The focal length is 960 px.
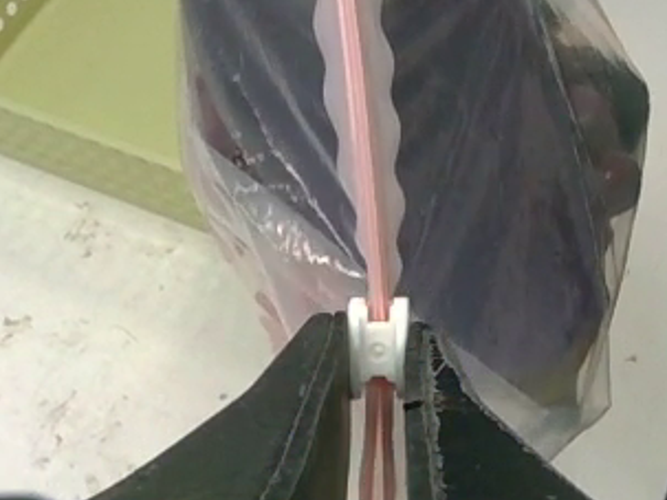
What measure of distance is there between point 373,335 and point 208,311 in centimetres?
39.3

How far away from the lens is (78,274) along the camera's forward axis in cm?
55.0

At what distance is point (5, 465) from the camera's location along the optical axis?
1.635 ft

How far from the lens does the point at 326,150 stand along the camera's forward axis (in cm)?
16.9

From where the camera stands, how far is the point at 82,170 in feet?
1.83

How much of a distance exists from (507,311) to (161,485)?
0.12m

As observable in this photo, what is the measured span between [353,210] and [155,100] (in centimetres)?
46.4

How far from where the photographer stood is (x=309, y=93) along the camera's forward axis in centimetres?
17.2

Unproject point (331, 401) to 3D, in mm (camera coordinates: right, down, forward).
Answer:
(0, 17, 107)

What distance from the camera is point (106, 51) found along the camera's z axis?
630 mm

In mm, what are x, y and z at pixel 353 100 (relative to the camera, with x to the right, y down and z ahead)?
(4, -25, 162)

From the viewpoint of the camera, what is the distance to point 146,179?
0.53 metres

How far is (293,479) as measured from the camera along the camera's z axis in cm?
8.5

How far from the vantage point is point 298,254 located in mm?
177

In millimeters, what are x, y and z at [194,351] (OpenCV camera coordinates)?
(-72, 54, 517)
